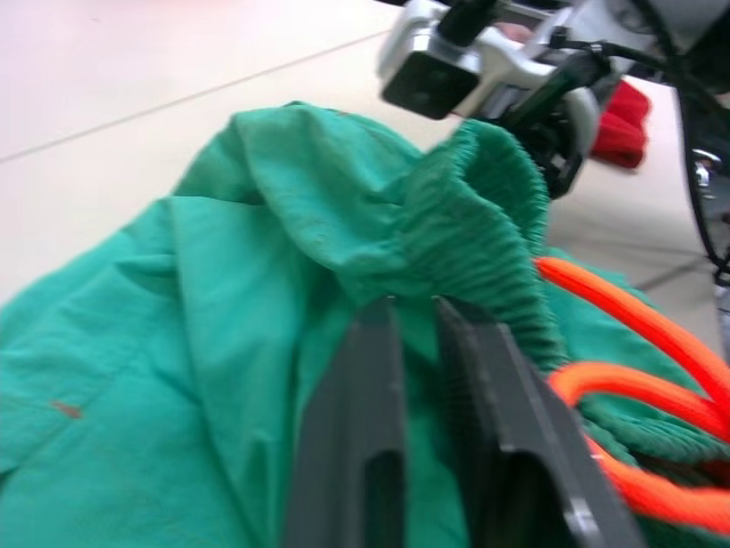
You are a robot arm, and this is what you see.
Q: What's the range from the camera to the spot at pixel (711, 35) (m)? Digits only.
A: 0.225
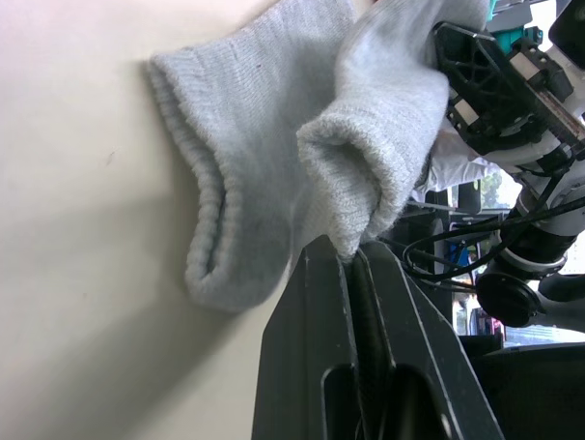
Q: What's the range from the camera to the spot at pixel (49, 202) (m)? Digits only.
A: 0.088
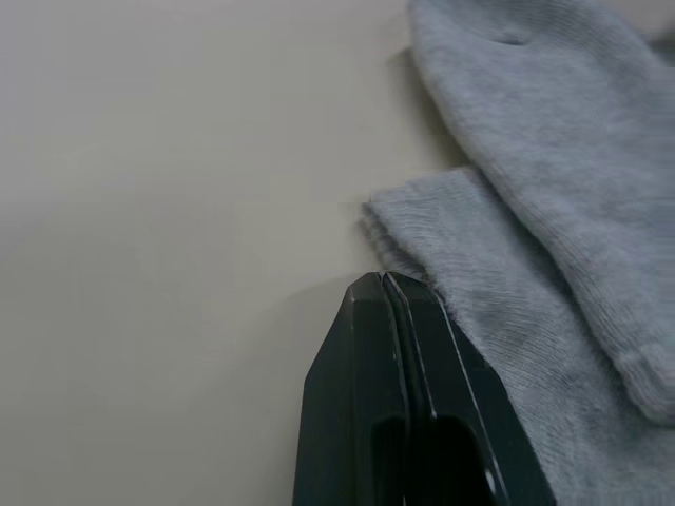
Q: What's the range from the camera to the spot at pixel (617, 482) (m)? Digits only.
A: 0.082
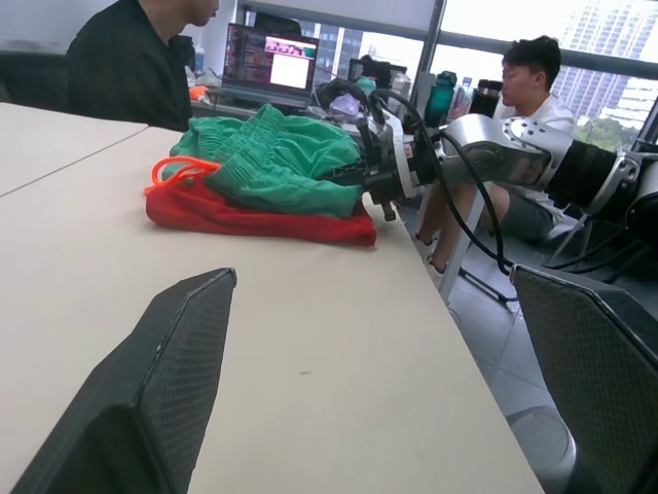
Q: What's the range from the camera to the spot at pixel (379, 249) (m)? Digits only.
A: 0.438
